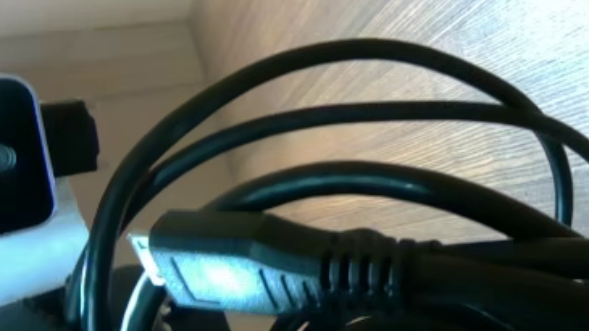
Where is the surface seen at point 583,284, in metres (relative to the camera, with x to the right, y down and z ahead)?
(0.040, 0.017, 0.067)

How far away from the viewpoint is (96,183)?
0.860 meters

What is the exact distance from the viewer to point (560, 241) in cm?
7.2

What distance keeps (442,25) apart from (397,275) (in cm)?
29.5

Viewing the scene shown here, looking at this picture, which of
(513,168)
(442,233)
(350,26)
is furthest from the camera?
(350,26)

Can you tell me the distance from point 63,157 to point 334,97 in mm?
359

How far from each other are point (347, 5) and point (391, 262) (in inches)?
15.71

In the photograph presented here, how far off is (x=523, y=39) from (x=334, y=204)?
0.320m

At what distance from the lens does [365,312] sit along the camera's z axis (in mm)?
73

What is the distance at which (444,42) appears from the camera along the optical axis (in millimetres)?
334

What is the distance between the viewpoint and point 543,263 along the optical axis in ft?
0.233

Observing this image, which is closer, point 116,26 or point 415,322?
point 415,322

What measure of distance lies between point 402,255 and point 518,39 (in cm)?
24.5

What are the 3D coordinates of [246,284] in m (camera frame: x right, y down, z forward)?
(-0.007, 0.018, 0.078)

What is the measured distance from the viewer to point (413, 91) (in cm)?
37.7

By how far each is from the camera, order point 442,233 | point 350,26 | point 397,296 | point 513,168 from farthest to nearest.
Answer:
point 350,26 → point 442,233 → point 513,168 → point 397,296

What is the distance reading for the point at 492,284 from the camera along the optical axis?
0.067 m

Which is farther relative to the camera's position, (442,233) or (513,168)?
(442,233)

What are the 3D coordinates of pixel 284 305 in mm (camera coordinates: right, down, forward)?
(-1, 21, 77)

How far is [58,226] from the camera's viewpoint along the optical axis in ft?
0.524

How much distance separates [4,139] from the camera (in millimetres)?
149

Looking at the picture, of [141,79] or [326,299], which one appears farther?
[141,79]
